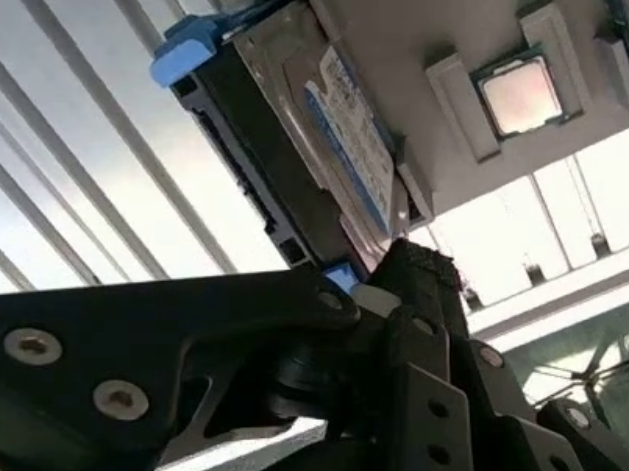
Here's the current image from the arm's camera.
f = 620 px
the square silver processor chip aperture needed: 3.0 cm.
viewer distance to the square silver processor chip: 29.4 cm.
